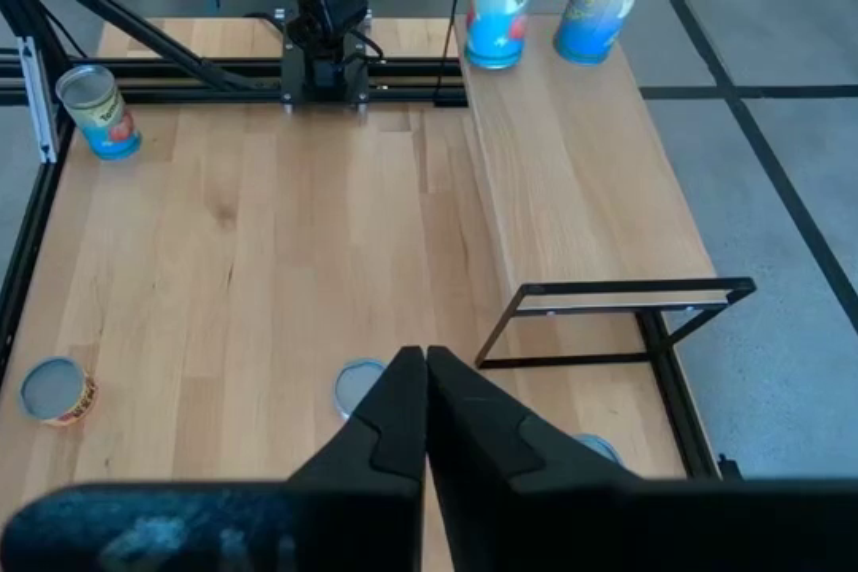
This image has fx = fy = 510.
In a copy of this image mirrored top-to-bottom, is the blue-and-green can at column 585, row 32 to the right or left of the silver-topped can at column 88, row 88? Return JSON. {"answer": "right"}
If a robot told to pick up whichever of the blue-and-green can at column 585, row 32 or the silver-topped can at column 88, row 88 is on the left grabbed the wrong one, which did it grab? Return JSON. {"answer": "the blue-and-green can"}
